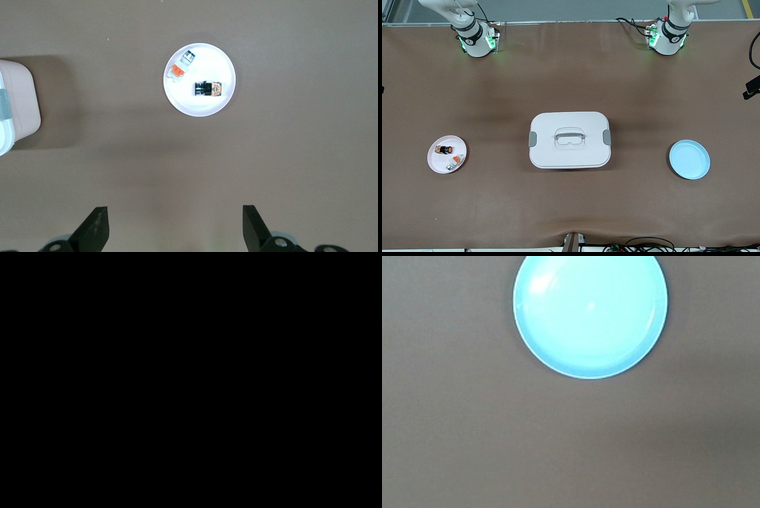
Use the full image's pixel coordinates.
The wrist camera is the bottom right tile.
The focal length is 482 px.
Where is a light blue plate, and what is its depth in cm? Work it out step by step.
Position in the image: (590, 300)
Edges: (512, 301), (668, 301)
Apparent size = 668 - 512 = 156 px
True size: about 18.8 cm
Distance = focal length * true size / apparent size = 482 * 18.8 / 156 = 58.1 cm
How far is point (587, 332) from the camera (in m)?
0.59
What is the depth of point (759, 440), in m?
0.62
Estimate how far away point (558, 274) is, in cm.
58.4
